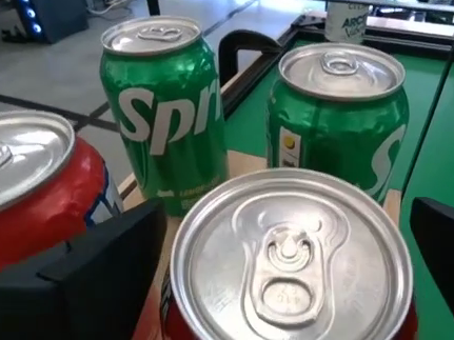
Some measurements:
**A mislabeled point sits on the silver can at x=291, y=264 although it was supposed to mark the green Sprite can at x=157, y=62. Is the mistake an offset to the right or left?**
Right.

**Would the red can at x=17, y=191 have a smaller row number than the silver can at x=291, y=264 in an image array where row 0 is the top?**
Yes.

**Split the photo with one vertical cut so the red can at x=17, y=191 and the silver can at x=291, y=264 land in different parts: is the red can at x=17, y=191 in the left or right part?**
Left.

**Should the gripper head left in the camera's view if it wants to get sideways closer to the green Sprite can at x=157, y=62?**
Yes.

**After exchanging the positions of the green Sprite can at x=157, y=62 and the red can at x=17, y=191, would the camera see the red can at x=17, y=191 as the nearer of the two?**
No.

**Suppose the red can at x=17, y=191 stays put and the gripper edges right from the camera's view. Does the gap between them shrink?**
No.

